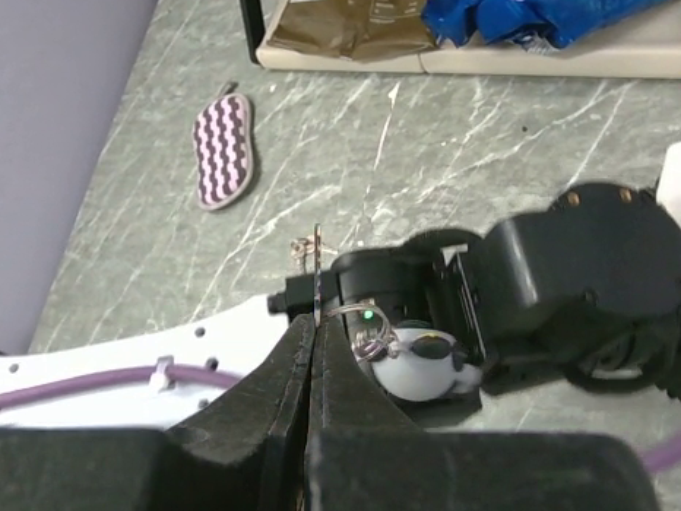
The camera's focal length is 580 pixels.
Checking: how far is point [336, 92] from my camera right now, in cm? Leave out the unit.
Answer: 63.5
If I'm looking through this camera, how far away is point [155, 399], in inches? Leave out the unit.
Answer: 10.3
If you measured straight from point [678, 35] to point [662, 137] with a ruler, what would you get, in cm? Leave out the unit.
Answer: 7.4
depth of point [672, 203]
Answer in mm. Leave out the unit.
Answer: 264
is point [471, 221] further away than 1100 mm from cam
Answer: no
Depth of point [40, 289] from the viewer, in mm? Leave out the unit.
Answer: 859
